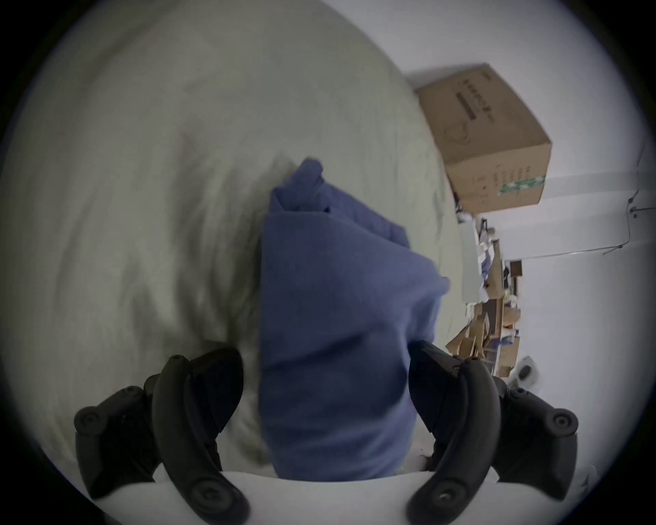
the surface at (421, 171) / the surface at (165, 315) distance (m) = 0.431
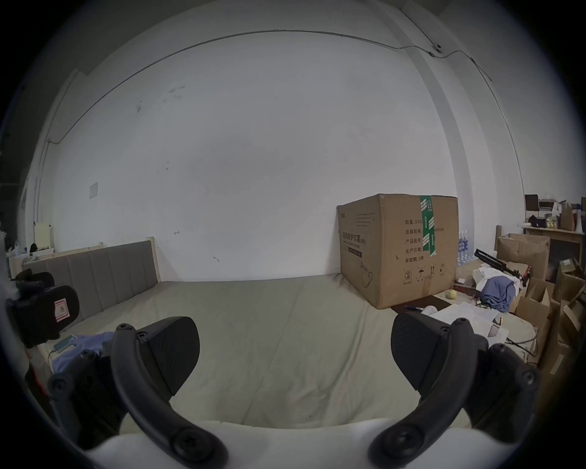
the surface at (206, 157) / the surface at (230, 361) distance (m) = 1.341
